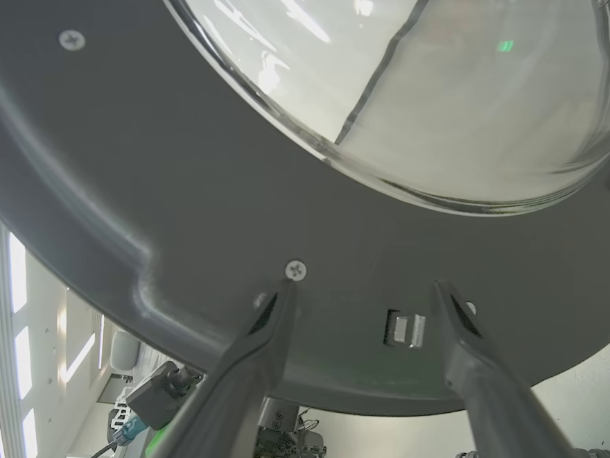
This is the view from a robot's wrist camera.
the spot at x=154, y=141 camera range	0.118 m.
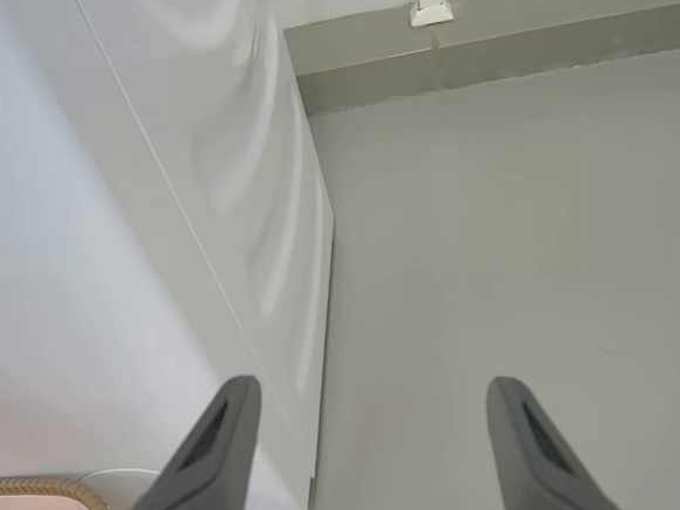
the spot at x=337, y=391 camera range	0.564 m.
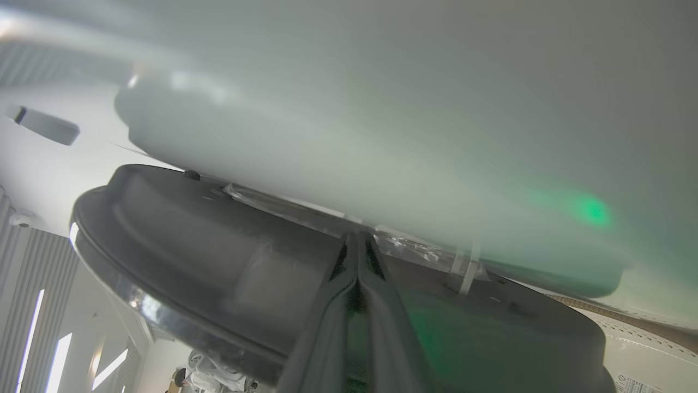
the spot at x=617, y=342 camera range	0.351 m.
